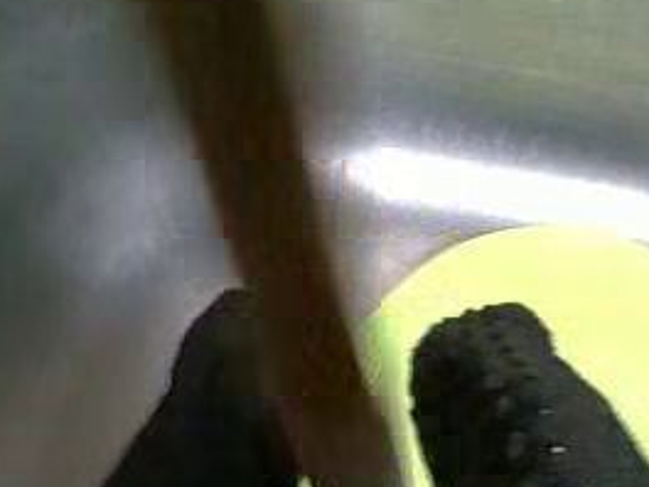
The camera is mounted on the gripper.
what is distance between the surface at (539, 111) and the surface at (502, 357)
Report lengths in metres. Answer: 0.297m.
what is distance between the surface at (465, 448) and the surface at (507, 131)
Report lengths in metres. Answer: 0.304m.
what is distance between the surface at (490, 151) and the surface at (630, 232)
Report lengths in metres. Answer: 0.061m.
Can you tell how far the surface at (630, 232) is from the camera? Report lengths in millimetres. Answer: 373mm.
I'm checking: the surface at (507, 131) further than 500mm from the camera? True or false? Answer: False.
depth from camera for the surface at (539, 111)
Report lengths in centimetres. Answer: 36.8cm.
